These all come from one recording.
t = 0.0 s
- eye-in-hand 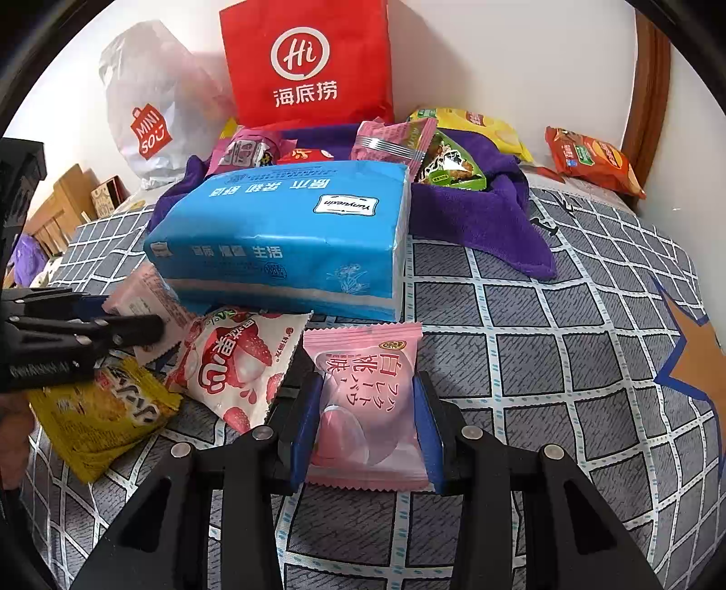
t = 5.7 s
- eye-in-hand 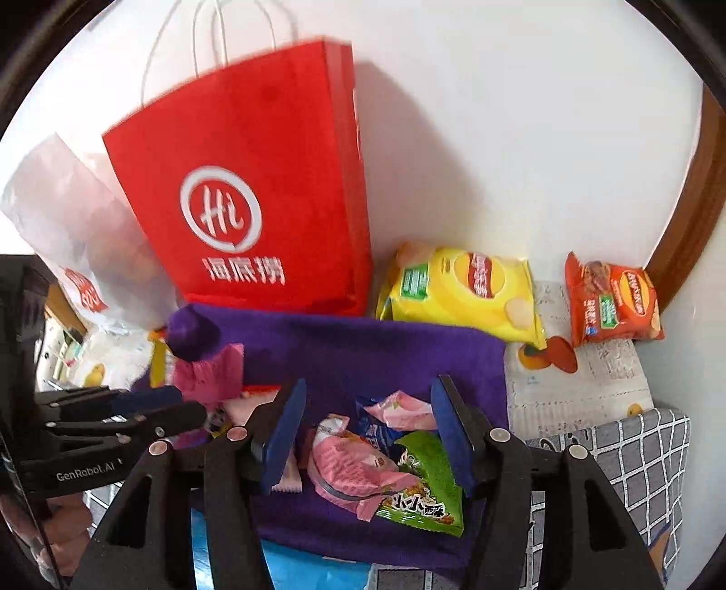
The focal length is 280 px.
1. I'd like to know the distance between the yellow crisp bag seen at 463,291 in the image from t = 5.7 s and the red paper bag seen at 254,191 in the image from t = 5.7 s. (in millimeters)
217 mm.
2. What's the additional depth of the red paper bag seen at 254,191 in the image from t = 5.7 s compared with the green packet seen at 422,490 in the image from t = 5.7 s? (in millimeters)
32 mm.
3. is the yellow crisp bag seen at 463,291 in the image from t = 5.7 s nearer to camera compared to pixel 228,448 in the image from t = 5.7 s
No.
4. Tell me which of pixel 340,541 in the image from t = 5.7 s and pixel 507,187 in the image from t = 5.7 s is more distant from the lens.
Pixel 507,187 in the image from t = 5.7 s.
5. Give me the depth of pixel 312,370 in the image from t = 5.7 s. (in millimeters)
266 mm.
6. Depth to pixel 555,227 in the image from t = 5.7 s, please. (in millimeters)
284 mm.
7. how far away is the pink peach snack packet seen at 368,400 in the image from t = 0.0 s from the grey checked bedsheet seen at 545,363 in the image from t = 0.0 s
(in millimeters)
94 mm.
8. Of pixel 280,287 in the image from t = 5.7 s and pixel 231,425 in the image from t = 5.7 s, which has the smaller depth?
Pixel 231,425 in the image from t = 5.7 s.
